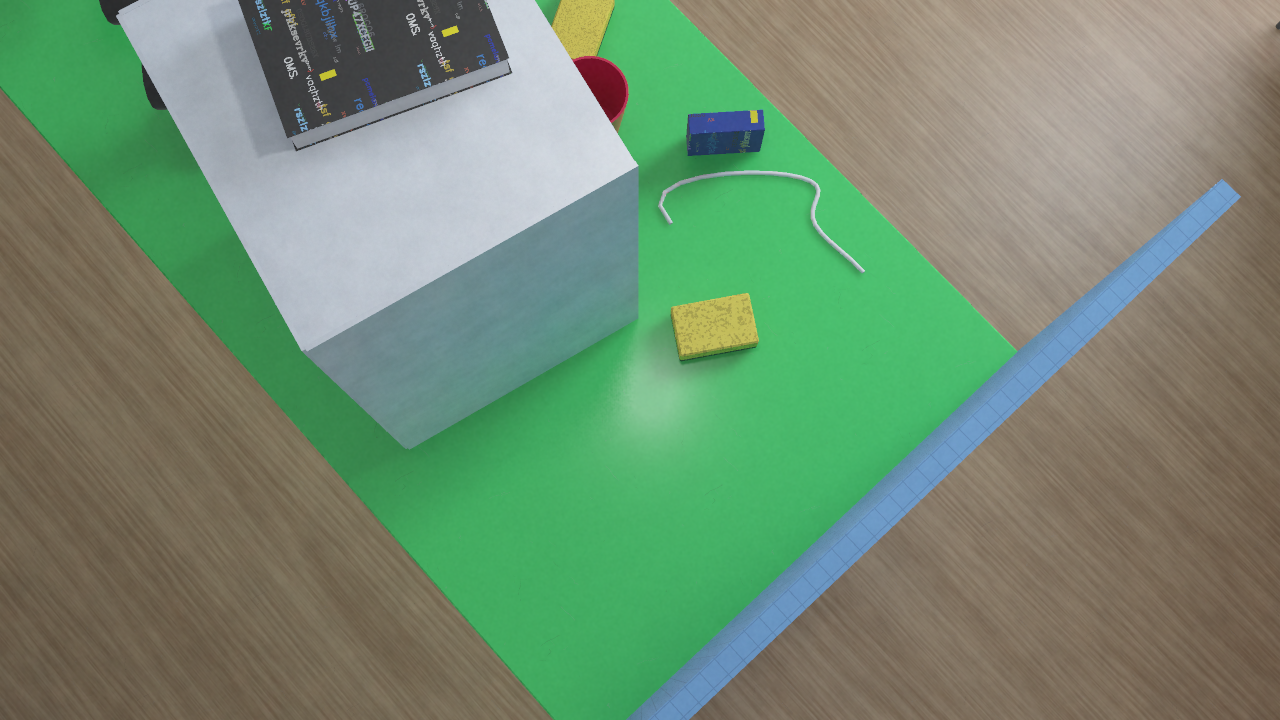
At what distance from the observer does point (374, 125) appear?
1.22m

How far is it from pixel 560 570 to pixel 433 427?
8.63 inches

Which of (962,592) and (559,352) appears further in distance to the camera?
(962,592)

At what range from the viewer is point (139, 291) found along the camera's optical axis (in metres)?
2.60

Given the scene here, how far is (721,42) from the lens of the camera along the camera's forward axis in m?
2.70

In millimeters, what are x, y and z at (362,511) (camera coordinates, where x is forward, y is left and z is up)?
(2518, 480, -262)

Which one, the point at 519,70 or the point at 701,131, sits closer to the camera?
the point at 519,70

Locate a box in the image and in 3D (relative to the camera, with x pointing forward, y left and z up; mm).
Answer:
(725, 132), at (1703, -100, 266)

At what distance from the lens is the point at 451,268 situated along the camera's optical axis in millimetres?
1189

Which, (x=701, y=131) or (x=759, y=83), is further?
(x=759, y=83)

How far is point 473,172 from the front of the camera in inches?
47.52

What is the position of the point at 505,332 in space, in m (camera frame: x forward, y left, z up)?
(1.458, 0.135, 0.028)

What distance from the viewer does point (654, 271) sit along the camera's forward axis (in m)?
1.74

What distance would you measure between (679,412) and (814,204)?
0.992 feet

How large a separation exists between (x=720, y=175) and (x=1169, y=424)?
3.910 ft

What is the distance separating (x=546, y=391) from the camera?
1713 mm

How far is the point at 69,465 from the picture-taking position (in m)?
2.53

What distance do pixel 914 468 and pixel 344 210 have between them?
50.6 cm
